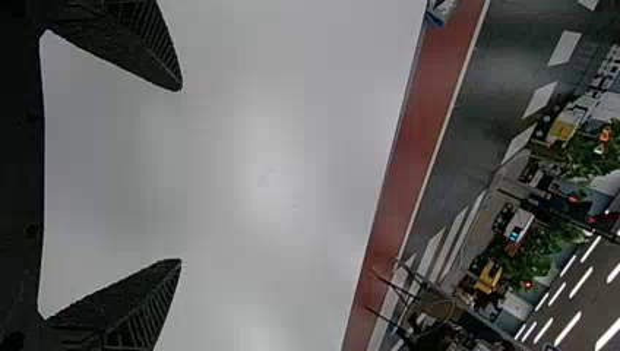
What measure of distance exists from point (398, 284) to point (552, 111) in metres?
6.154

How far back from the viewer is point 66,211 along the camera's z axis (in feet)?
0.702

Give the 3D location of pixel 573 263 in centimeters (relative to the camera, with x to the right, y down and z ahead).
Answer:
(713.4, 243.2, 847.5)

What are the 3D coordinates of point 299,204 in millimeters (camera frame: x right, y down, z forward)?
(-14, 38, 408)

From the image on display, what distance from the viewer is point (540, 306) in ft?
28.474

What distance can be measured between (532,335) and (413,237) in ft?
24.574

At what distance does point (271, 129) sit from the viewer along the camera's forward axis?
31.7 centimetres

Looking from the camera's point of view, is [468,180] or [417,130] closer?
[417,130]

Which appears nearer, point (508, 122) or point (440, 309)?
point (440, 309)

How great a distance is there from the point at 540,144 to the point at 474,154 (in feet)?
13.730

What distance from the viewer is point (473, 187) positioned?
5086 mm

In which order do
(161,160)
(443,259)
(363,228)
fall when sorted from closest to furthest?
(161,160), (363,228), (443,259)

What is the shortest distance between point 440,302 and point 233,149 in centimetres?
378.4

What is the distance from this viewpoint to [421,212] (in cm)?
370.6

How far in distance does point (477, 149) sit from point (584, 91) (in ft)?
22.546

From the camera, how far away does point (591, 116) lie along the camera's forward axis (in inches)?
327.84

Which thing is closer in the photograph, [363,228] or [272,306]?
[272,306]

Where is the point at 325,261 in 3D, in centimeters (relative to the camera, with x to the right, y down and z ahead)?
(2.6, 14.7, 53.4)

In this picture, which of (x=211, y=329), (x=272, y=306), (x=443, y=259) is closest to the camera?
(x=211, y=329)

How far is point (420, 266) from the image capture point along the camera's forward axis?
4796mm

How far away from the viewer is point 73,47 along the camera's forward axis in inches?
7.08

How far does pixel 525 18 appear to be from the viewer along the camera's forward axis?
133.28 inches

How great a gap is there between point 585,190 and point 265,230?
10.362 metres
